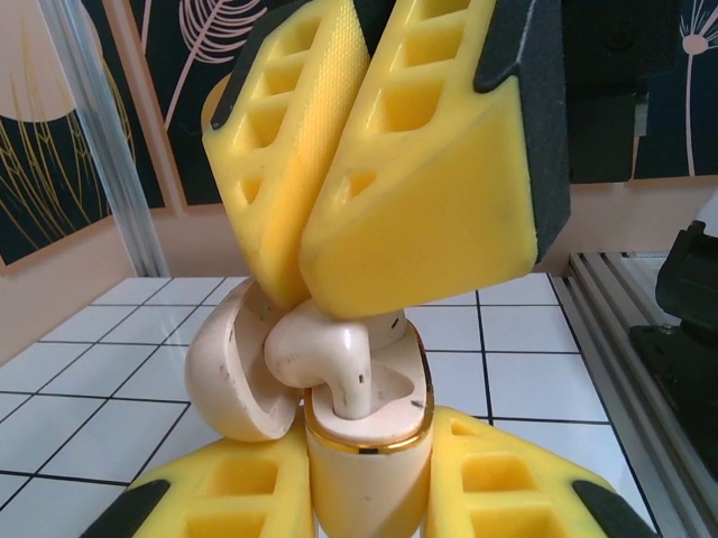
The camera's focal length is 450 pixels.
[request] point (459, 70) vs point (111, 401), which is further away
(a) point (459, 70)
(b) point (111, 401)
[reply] b
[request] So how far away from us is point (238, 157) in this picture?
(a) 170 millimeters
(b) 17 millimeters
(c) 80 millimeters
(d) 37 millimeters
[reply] c
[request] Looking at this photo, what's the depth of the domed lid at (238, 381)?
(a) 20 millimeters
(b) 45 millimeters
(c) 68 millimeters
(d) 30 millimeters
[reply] c
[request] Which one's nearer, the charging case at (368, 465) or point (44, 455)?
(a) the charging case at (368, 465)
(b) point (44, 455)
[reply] a
